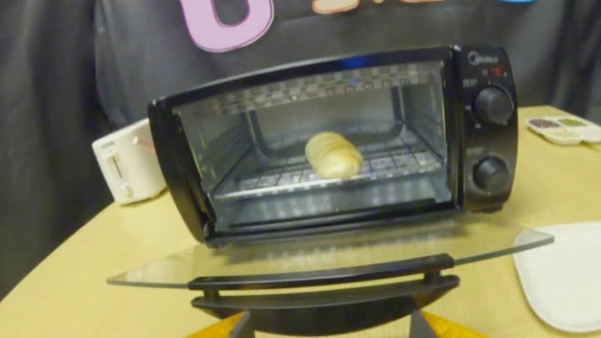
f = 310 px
What's the distance to the spot at (401, 38) from the camera position? Roughly is fine. Write numbers in words. Sixty-eight centimetres.
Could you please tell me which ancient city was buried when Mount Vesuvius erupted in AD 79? Pompeii was buried by the eruption, along with nearby towns such as Herculaneum.
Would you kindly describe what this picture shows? A robot's gripper is at the open glass door of a black countertop oven with a bread roll on its rack, on a yellowish table in front of a dark curtain.
From this vantage point, how far off is the spot at (512, 107)? Roughly is fine. Write numbers in words. Twenty-four centimetres.
Camera distance of the toaster oven located at (336, 139)? Roughly is fine. Write numbers in words. Thirty-four centimetres.
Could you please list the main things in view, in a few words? Toaster oven, bread roll, white toaster, white dishes, table, dark curtain
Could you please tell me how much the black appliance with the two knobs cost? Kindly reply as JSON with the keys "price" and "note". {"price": null, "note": "The price can't be told from the photo."}
For this photo, is the spot at (323, 144) or the spot at (470, 92) closer to the camera? The spot at (470, 92).
